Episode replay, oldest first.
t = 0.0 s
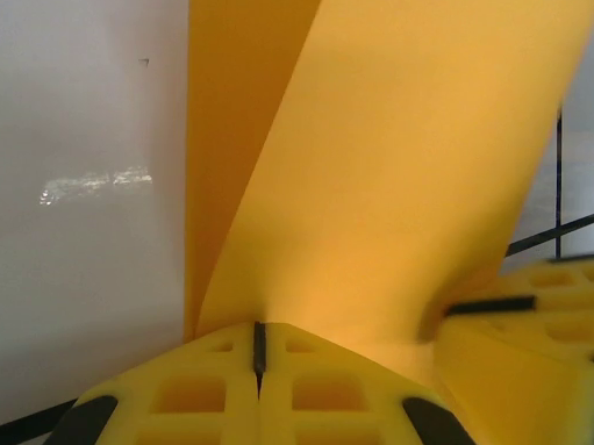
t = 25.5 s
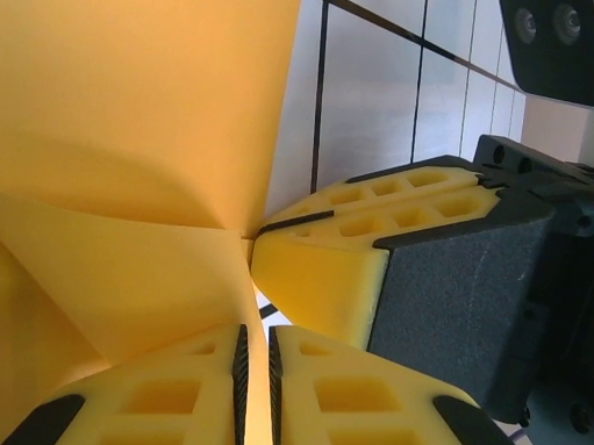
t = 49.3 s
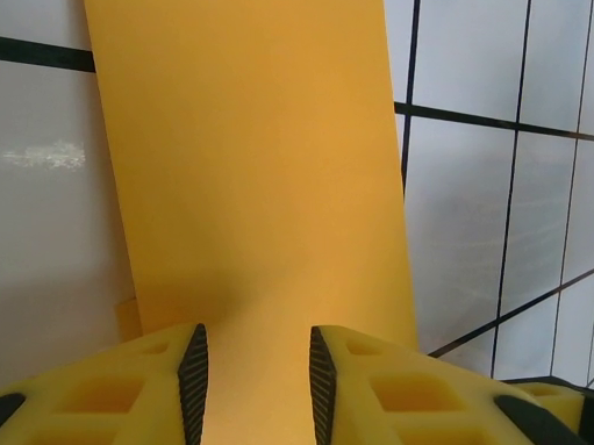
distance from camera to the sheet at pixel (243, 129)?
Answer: 11.4 cm.
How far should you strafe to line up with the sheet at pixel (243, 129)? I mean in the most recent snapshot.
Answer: 0.4 cm left.
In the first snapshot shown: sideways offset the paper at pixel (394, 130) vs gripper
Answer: 2.8 cm right.
